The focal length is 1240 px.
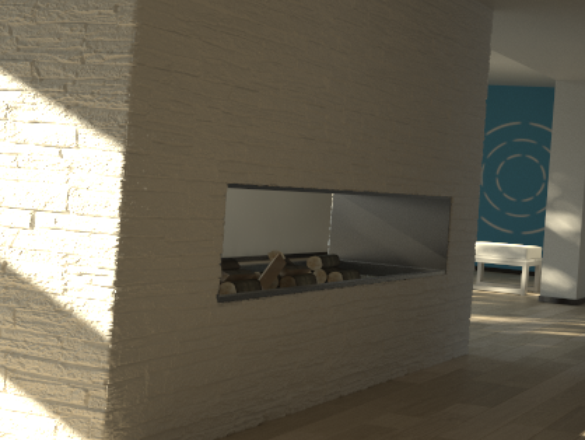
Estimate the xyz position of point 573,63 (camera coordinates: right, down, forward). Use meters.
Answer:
(2.15, -1.20, 9.43)

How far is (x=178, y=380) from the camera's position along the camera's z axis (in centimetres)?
402

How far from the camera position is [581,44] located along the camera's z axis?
26.9ft

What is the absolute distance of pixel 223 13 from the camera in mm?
4116

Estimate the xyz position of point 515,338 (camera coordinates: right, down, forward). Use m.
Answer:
(1.44, 0.76, 7.99)

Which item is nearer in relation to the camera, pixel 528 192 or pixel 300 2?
pixel 300 2

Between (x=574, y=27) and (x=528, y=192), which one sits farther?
(x=528, y=192)

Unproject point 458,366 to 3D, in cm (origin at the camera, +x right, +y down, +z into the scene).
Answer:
(87, 76, 652)

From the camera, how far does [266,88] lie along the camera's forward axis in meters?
4.44

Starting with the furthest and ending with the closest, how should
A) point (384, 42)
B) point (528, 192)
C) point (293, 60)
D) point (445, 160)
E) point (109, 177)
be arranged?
point (528, 192)
point (445, 160)
point (384, 42)
point (293, 60)
point (109, 177)

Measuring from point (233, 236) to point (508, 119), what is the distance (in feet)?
12.4

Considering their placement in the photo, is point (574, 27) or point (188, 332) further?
point (574, 27)

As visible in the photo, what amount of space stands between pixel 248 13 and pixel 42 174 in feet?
3.18

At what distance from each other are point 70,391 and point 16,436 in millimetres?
247

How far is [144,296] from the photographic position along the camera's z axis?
3.81 metres

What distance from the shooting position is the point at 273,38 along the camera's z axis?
446 cm

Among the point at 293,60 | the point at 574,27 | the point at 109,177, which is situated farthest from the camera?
the point at 574,27

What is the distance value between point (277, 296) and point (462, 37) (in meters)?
2.40

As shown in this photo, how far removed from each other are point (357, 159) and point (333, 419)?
1.13 meters

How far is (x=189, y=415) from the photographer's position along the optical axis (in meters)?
4.11

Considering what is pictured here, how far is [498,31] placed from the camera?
7885mm

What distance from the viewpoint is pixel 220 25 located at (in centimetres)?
409

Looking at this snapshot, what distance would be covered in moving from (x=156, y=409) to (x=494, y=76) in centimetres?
1018
